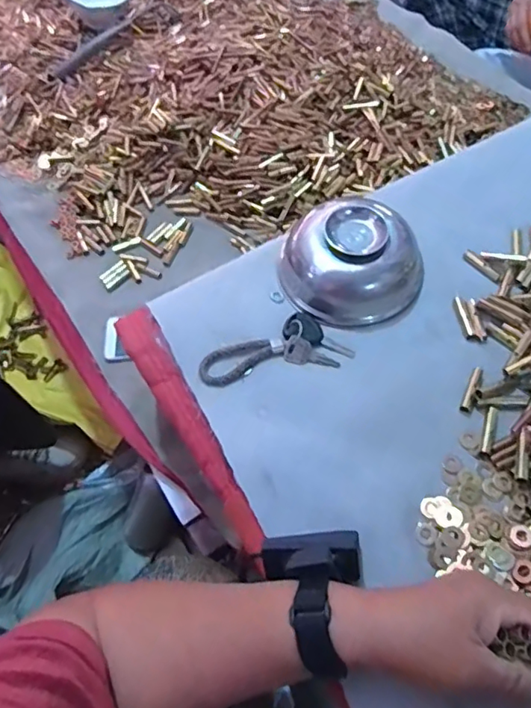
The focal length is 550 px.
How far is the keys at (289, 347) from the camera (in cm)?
51.3
